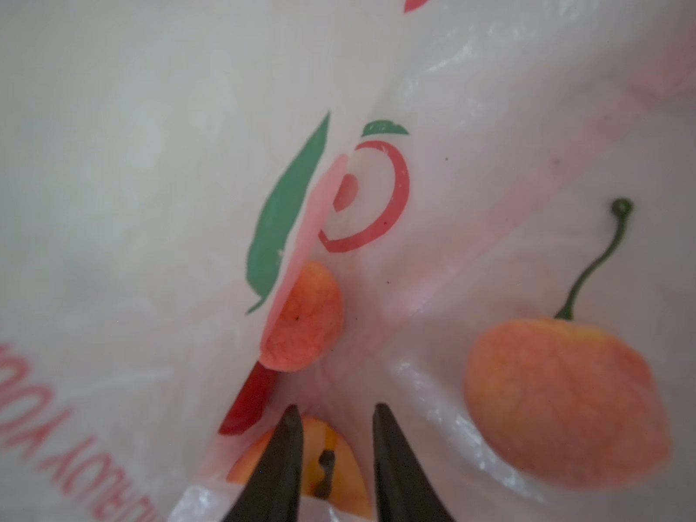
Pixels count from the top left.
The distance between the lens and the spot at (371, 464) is 129 mm.
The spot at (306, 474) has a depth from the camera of 125 mm.
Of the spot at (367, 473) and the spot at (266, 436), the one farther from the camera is the spot at (367, 473).
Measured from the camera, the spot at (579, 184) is 103 mm away.
